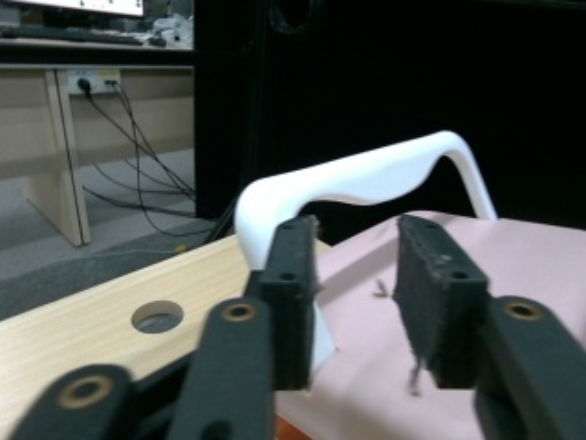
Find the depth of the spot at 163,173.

Approx. 217.3 cm.

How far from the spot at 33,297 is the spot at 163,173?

Approx. 99.9 cm.

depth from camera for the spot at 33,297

Approx. 131.6 cm.

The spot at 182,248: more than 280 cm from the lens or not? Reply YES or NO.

NO.

